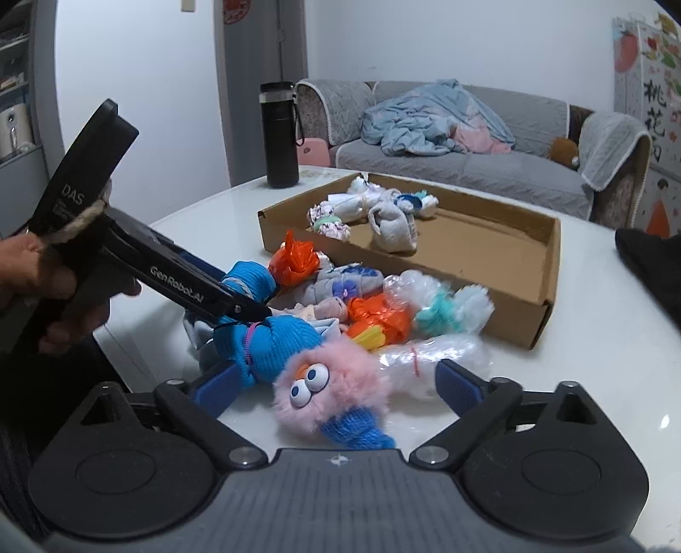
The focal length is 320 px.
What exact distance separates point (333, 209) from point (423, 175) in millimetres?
932

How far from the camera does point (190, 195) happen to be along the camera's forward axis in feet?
4.29

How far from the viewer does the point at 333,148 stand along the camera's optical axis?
133.6cm

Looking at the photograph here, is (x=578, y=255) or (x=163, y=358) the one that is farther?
(x=578, y=255)

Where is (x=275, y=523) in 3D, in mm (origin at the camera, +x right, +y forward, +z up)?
(-10, 39, -37)

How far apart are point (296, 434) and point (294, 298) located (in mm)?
126

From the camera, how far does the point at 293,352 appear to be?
0.18 meters

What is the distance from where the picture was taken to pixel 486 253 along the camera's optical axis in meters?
0.35

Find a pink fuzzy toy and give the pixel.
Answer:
(330, 385)

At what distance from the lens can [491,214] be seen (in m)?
0.39

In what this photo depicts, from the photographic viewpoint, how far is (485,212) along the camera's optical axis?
392 mm

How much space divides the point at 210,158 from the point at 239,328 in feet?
4.71

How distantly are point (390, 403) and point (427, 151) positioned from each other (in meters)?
1.22

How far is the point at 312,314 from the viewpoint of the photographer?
228 millimetres

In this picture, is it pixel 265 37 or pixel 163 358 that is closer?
pixel 163 358

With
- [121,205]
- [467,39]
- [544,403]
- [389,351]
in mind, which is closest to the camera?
[544,403]

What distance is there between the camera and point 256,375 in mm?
186

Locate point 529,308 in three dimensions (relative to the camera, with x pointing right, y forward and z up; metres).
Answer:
(0.139, 0.203, -0.013)
